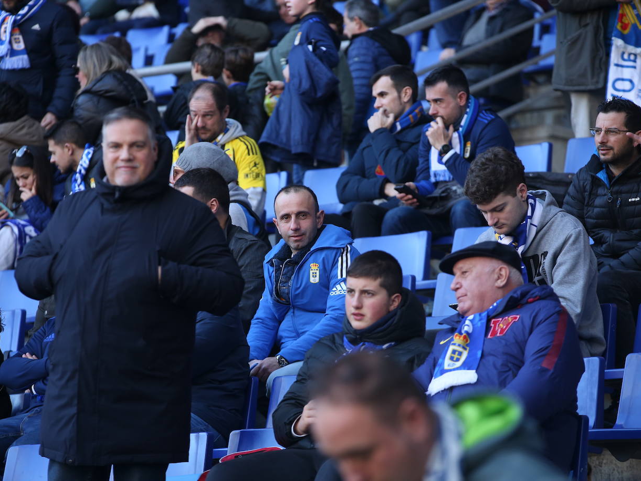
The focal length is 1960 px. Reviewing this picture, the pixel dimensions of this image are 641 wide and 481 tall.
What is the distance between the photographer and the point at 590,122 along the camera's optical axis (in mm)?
12142

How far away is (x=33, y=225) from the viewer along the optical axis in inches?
477

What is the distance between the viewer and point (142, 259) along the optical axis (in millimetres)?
5357

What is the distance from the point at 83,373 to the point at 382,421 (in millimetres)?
2539

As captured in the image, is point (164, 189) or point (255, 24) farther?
point (255, 24)

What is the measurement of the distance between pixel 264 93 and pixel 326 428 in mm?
11114

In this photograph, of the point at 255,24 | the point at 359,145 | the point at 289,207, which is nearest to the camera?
the point at 289,207

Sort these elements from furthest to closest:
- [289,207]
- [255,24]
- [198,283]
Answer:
[255,24], [289,207], [198,283]

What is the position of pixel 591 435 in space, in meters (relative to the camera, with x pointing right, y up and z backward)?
(0.91, -0.65, -6.58)

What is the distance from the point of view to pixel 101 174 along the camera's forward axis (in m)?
5.74

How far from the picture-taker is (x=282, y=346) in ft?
28.9

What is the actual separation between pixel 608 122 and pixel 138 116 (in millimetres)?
3747

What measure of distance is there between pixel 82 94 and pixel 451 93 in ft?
11.0

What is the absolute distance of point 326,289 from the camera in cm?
870

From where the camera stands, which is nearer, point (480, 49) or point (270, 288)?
point (270, 288)

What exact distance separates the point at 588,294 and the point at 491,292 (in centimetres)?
127

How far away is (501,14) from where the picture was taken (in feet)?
51.0

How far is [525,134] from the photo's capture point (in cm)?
1525

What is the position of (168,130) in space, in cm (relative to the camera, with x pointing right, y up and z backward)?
(-119, 86, -1529)

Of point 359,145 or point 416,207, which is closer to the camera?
point 416,207

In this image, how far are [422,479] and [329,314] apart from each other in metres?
5.39

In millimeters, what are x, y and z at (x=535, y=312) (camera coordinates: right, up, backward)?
(654, -220, -5980)

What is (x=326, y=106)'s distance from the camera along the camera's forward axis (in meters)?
13.0
